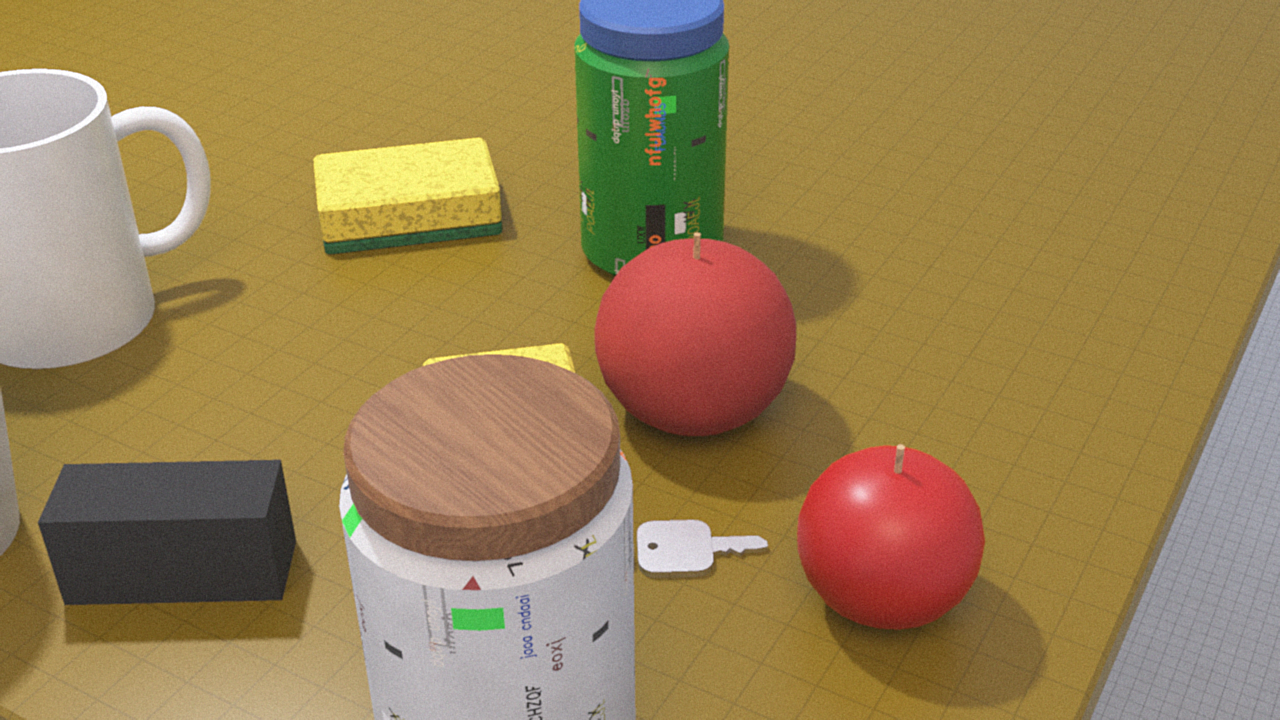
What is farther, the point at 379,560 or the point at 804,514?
the point at 804,514

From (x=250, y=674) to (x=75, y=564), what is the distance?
0.074 metres

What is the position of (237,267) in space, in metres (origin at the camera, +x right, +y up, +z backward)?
(-0.189, 0.043, -0.699)

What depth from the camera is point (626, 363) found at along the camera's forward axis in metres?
0.559

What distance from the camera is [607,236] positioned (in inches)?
26.47

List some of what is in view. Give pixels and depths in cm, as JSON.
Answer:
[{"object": "jar", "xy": [650, 125], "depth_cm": 63.2}, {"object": "sponge", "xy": [407, 195], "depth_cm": 70.1}]

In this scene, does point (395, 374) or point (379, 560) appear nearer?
point (379, 560)

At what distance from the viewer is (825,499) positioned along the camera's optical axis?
0.489 m

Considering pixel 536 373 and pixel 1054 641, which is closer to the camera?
pixel 536 373

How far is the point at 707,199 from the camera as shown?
66.6 centimetres

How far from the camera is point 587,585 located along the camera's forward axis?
0.386 meters

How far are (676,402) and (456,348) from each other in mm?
130

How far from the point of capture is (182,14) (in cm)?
94.6

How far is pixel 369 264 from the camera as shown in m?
0.701

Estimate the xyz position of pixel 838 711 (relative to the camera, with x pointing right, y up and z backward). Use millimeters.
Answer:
(64, -113, -479)

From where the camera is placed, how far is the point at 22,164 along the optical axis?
582 millimetres

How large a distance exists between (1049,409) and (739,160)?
0.244 m

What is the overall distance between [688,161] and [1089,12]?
1.359ft
